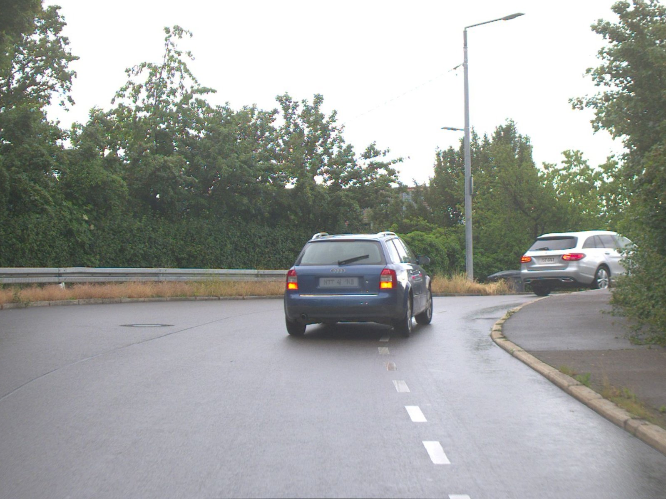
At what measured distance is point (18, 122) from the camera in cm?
3389

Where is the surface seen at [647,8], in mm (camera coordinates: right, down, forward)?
(4458, -3393, 20272)

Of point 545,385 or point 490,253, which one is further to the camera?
point 490,253

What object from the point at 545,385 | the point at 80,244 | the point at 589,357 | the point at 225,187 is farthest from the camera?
the point at 225,187

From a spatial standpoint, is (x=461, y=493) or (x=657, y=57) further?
(x=657, y=57)

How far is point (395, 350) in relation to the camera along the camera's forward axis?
17471 mm

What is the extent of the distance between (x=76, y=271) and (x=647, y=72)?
1438cm

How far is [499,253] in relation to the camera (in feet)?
156

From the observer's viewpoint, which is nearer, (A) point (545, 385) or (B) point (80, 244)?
(A) point (545, 385)

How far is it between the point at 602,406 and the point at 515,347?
19.1 feet

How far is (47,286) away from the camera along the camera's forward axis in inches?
1130

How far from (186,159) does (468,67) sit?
36.1ft

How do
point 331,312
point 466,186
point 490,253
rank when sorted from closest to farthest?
point 331,312 < point 490,253 < point 466,186

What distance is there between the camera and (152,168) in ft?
132

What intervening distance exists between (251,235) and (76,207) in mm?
6366

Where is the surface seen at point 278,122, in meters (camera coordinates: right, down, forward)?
(-1.60, -3.71, 41.80)

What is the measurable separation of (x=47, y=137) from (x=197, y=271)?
4.80 meters

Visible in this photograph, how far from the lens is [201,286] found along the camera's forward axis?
34249 mm

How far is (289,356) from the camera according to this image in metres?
16.4

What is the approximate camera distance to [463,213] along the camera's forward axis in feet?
176

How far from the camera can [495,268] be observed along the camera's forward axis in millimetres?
47133

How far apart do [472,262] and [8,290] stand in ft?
75.5

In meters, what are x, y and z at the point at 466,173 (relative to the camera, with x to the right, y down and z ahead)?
(4.96, -2.82, 53.06)
